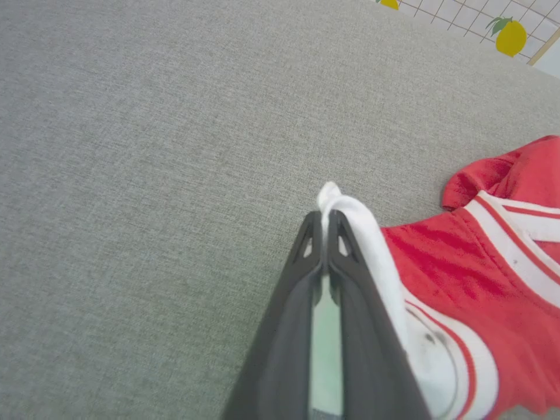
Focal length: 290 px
How far would I have to move to get from the white grid panel near (468, 14) to the spot at (244, 30) in a straight line? ~752 mm.
How far would I have to move to get from the spot at (76, 297) to the spot at (448, 246) in a straight line? ~184 mm.
How far would I have to move to get from the spot at (51, 283) to the spot at (82, 154) in a straight line? ~69 mm.
How far would I have to move to get from the spot at (122, 218) to the spot at (214, 170) in a straight line? ~52 mm.
Need depth of the white grid panel near (468, 14) from the camera. ~647 mm.
I want the one farther from the camera, the spot at (448, 246) or the spot at (214, 170). The spot at (214, 170).
